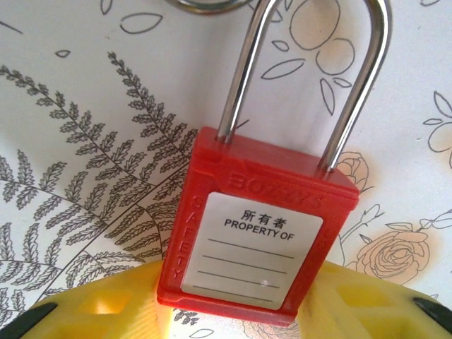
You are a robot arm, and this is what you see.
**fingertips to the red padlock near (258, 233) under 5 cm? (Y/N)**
Y

